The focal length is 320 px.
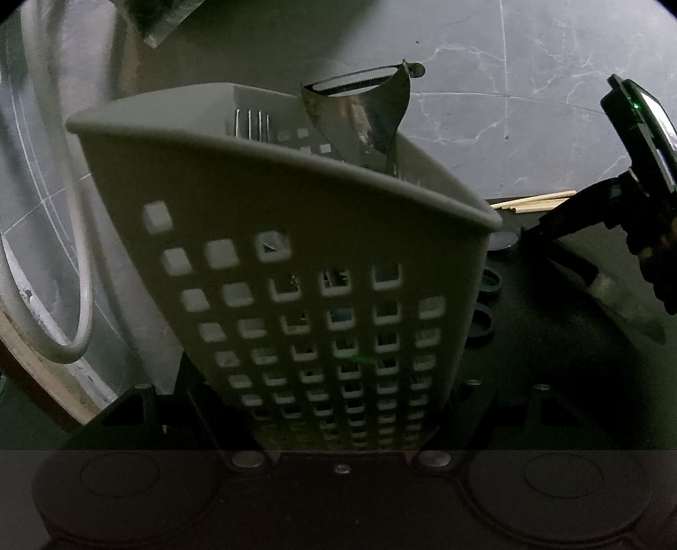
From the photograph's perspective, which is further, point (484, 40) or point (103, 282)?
point (103, 282)

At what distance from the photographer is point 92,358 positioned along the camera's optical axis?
36.9cm

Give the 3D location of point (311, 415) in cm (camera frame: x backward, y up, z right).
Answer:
(-9.4, -3.9, -1.0)

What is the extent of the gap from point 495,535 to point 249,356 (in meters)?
0.068

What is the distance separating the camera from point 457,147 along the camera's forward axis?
0.344 metres

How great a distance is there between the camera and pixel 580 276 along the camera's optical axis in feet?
0.859

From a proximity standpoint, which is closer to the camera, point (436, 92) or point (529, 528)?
point (529, 528)

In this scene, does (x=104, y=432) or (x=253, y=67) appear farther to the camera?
(x=253, y=67)

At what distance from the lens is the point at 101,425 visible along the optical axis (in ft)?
0.201

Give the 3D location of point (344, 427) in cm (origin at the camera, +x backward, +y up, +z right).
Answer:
(-9.9, -4.6, 0.0)

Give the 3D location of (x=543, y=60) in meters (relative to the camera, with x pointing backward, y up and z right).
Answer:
(-0.282, 0.317, 0.278)

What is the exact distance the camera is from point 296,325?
7.2cm

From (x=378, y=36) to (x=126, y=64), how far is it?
0.873ft

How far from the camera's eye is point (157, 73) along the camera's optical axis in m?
0.223

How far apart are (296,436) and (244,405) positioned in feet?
0.078

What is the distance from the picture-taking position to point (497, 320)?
23.0 centimetres

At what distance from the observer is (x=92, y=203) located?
0.913 ft

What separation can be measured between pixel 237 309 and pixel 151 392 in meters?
0.049

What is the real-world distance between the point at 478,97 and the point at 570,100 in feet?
0.624

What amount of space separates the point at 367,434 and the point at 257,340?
0.181 ft

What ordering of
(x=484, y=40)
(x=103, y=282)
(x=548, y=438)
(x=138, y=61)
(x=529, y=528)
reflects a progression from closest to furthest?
(x=529, y=528), (x=548, y=438), (x=138, y=61), (x=484, y=40), (x=103, y=282)

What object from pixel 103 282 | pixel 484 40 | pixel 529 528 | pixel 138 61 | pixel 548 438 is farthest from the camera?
pixel 103 282

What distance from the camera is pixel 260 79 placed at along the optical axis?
258 mm
